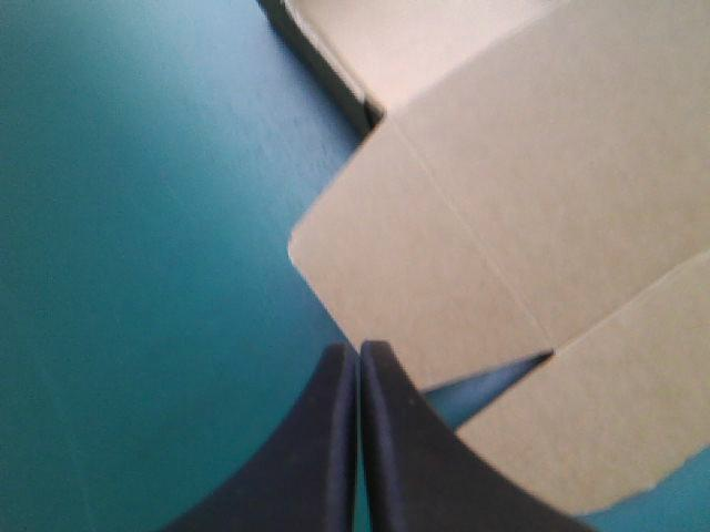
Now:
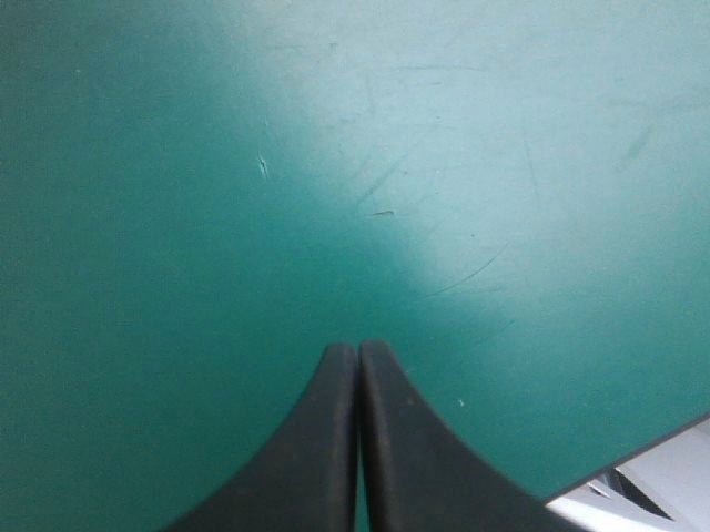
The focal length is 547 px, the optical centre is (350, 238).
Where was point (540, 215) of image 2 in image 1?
hidden
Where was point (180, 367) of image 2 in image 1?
out of view
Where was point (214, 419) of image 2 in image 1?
out of view
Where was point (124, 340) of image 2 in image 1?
out of view
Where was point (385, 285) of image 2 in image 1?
out of view
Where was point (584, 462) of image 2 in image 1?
out of view
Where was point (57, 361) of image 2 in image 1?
out of view
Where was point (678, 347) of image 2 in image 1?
out of view
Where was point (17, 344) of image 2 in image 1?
out of view
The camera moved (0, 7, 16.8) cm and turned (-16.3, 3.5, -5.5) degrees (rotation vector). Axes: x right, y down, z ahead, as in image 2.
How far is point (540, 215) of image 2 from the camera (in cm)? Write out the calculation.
Match in image 1: hidden, so can't triangulate
Depth by eye ≈ 20.5 cm
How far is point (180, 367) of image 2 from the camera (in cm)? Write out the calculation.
Match in image 1: out of view, so can't triangulate
Depth by eye ≈ 21.5 cm
